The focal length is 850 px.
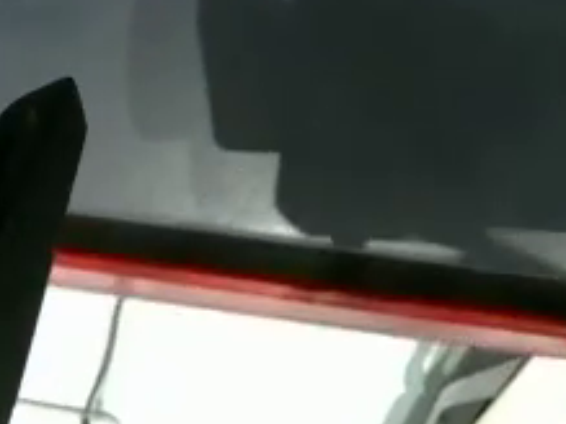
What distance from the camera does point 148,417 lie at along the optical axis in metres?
1.156

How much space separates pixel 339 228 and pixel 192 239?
0.032m

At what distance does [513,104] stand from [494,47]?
1.2 cm

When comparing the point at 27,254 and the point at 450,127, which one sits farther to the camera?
the point at 450,127

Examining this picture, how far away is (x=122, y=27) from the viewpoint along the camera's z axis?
0.176 meters

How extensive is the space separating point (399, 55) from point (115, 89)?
59mm

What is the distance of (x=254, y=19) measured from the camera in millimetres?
172

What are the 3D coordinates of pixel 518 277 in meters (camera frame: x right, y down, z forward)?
(0.050, 0.014, 0.177)

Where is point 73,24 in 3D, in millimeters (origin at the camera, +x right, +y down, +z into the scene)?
(-43, -39, 178)

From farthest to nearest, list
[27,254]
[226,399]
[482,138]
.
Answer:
[226,399] → [482,138] → [27,254]

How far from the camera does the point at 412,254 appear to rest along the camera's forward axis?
0.587ft

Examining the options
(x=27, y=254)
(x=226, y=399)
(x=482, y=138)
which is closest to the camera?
(x=27, y=254)

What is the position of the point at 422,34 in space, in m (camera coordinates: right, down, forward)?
(0.029, -0.036, 0.168)

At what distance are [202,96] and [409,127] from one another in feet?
0.142

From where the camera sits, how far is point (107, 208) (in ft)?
0.623

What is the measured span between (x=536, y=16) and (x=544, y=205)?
0.039 m

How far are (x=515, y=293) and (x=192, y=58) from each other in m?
0.083

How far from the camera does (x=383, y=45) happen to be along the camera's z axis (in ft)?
0.557

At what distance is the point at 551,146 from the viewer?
0.169 metres

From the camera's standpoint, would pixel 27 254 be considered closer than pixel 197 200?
Yes

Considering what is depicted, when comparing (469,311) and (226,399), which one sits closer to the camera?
(469,311)

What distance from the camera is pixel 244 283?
181 mm

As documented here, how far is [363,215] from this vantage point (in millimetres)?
180
